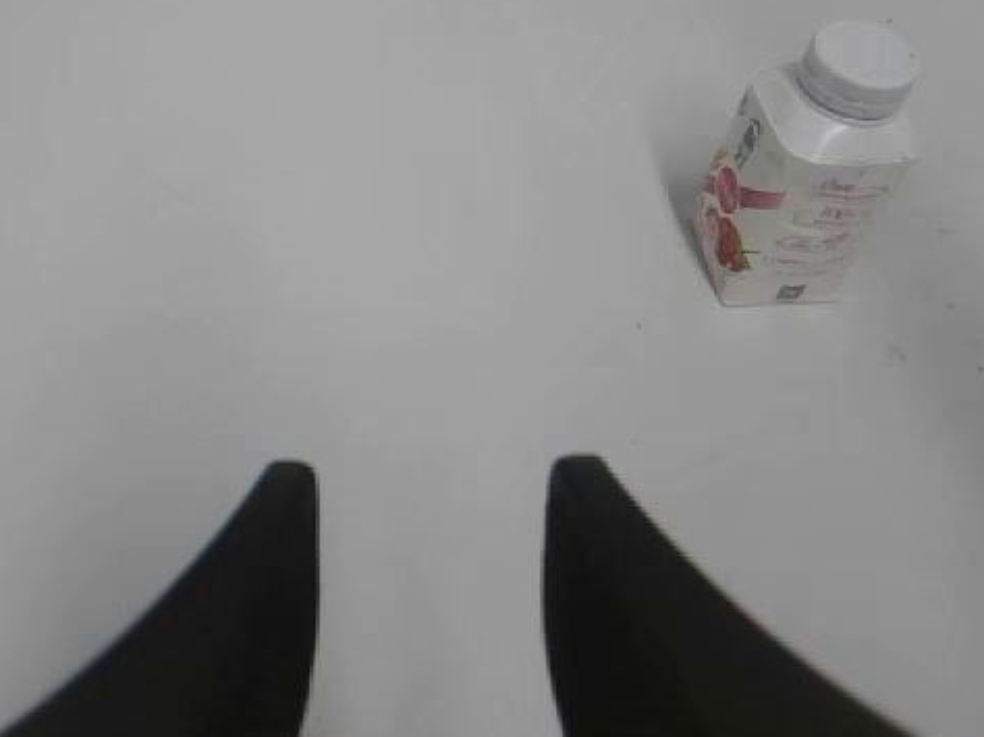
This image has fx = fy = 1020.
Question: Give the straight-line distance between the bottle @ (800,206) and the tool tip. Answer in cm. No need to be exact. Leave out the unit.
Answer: 31

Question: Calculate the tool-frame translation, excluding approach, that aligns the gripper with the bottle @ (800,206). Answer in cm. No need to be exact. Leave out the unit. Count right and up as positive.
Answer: 14, -5

